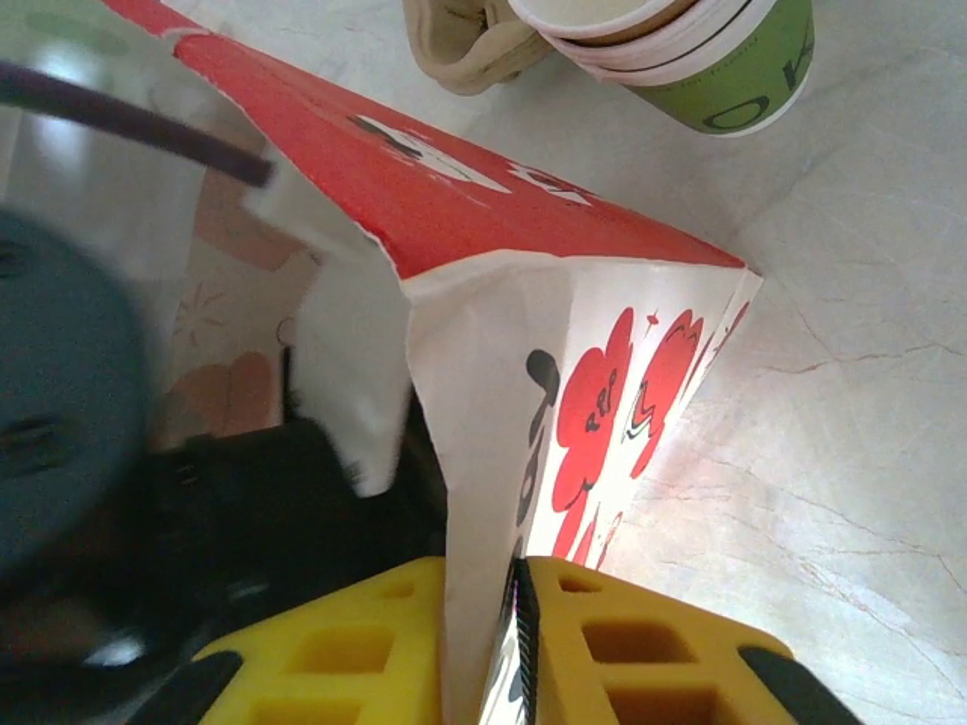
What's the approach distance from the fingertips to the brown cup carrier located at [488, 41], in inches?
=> 11.2 inches
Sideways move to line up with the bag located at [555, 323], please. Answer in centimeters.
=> 1.1 centimeters right
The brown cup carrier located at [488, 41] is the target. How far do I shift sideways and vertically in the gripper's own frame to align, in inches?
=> 0.1 inches right / 3.5 inches up
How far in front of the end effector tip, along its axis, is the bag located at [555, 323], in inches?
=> 0.7 inches
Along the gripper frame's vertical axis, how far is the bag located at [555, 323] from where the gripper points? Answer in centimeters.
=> 3.8 centimeters up
